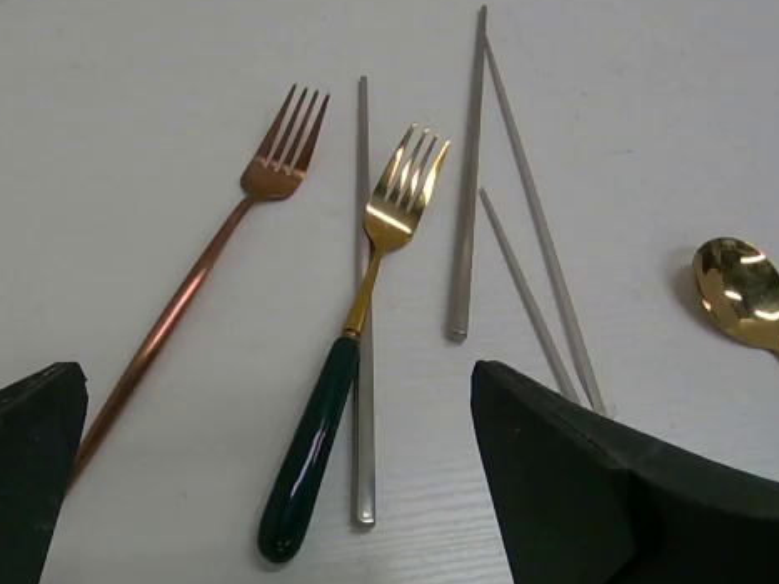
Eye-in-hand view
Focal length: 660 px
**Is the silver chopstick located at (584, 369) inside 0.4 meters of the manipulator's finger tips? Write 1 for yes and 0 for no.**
1

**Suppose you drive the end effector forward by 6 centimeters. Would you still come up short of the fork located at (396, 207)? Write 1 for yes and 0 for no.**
1

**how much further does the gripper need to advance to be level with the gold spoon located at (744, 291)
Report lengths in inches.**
About 3.3 inches.

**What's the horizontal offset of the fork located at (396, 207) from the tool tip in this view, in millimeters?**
Right: 50 millimeters.

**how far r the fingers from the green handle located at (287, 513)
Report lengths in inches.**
About 3.0 inches.

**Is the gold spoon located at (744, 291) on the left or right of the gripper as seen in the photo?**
Right.

